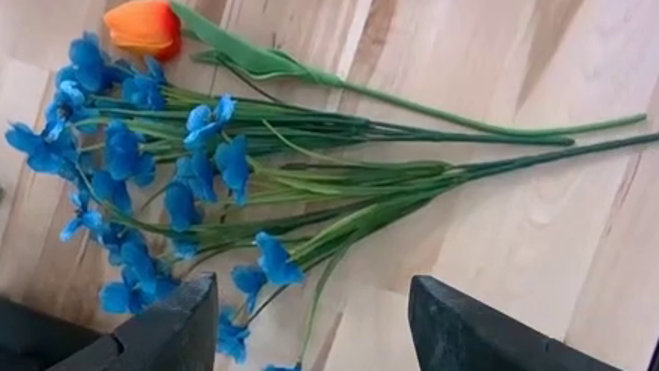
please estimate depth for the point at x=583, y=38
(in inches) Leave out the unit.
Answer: 12.4
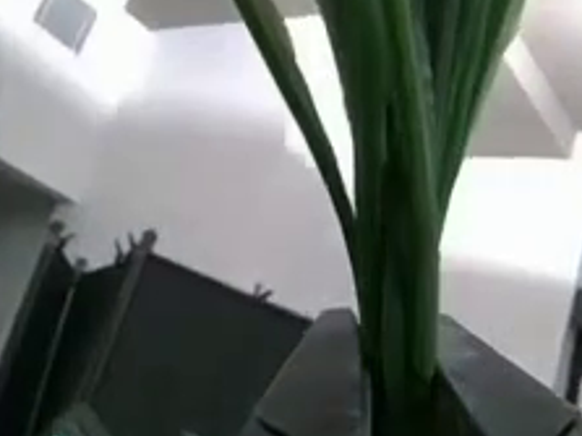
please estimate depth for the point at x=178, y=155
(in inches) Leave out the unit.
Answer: 152.3
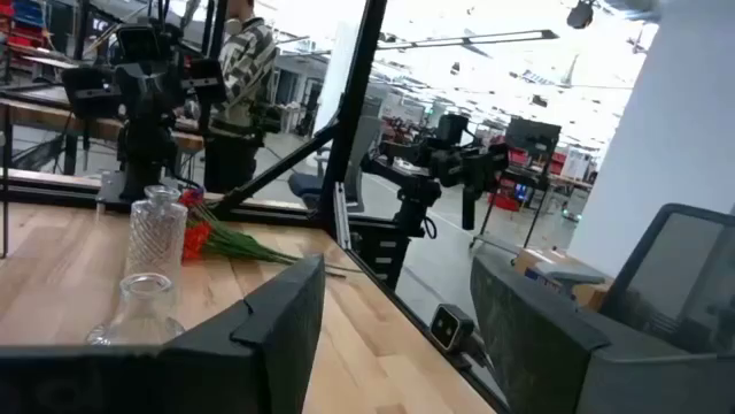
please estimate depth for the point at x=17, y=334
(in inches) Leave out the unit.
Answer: 13.0
